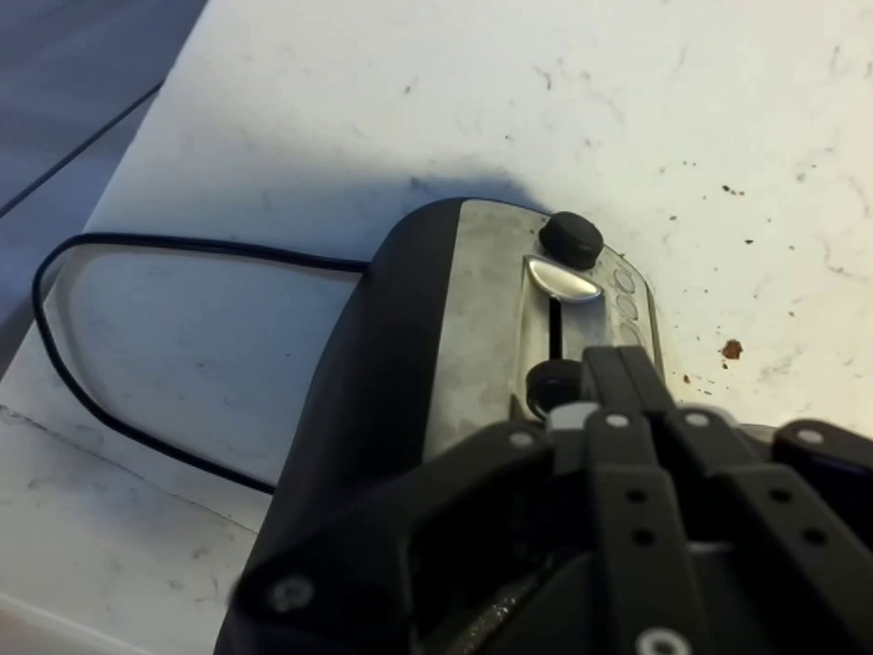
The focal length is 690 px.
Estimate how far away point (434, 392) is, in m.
0.23
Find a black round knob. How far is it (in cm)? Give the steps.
Position in the image: (570, 238)
Edges: (546, 224), (598, 256)
Apparent size = sqrt((598 - 546)^2 + (256 - 224)^2) = 61 px
Real size ≈ 2.7 cm
Distance = focal length * real size / apparent size = 690 * 2.7 / 61 = 30.5 cm
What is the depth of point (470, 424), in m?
0.22
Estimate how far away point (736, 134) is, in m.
0.32
